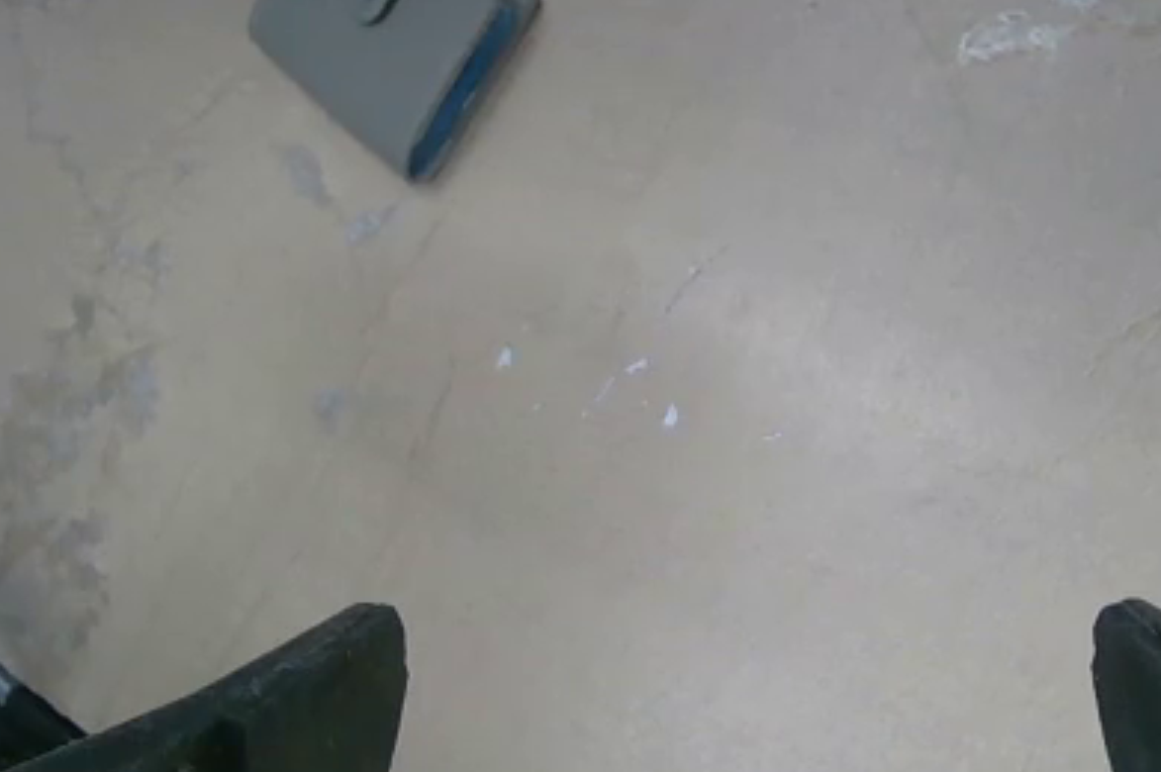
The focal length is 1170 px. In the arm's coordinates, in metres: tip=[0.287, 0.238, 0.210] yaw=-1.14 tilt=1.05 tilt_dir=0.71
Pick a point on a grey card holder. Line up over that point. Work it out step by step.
Grey card holder: pixel (390, 16)
Going straight down, the gripper lands at: (1061, 613)
Error right in the picture: about -0.223 m
Error up in the picture: about 0.212 m
Picture right, in the arm's axes = (cos(yaw), sin(yaw)) = (cos(-1.14), sin(-1.14)) = (0.418, -0.909)
Picture up, in the arm's axes = (-sin(yaw), cos(yaw)) = (0.909, 0.418)
Move = error right * picture right + error up * picture up = -0.223 * (0.418, -0.909) + 0.212 * (0.909, 0.418) = (0.099, 0.291) m
Goal = tip + move = (0.287, 0.238) + (0.099, 0.291) = (0.386, 0.529) m
Distance to move = sqrt(0.099^2 + 0.291^2) = 0.307 m
Lined up before the move (within 0.02 m)? 0.307 >= 0.02, so no
